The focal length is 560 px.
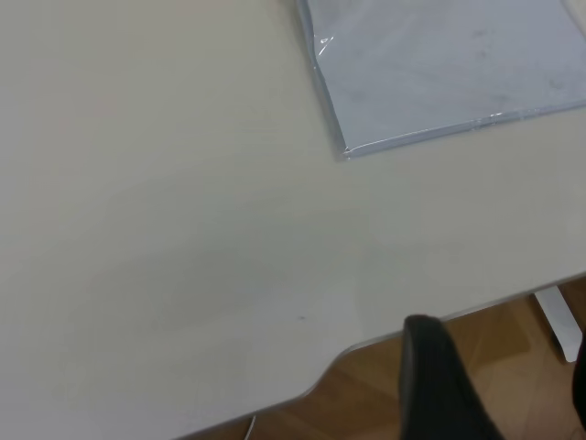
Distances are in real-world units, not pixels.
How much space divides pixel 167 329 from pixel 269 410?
10.9 centimetres

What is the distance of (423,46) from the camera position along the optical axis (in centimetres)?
62.8

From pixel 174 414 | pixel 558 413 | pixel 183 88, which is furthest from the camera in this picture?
pixel 558 413

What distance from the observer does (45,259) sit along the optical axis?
1.631 ft

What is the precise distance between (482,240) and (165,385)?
1.018ft

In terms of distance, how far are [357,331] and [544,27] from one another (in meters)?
0.429

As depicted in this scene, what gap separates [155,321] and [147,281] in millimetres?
37

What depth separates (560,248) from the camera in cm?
52.9

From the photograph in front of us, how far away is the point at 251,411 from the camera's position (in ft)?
1.472

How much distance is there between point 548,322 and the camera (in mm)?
1491

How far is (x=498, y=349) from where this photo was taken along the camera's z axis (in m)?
1.470

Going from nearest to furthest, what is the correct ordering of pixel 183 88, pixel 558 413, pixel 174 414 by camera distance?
pixel 174 414 → pixel 183 88 → pixel 558 413

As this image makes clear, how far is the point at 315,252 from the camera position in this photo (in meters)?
0.514

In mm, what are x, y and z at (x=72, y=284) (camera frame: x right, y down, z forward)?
(-196, 50, 489)

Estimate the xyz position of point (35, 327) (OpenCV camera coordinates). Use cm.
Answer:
(-21.9, 8.4, 47.1)

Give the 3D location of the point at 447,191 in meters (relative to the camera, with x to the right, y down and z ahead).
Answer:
(0.145, -0.035, 0.549)

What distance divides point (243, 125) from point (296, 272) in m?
0.169

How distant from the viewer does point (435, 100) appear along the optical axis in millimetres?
596

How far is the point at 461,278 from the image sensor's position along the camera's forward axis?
51.0 cm

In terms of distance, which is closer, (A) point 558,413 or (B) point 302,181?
(B) point 302,181

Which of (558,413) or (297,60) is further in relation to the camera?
(558,413)

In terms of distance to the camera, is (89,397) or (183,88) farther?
(183,88)

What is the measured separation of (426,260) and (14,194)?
384 mm
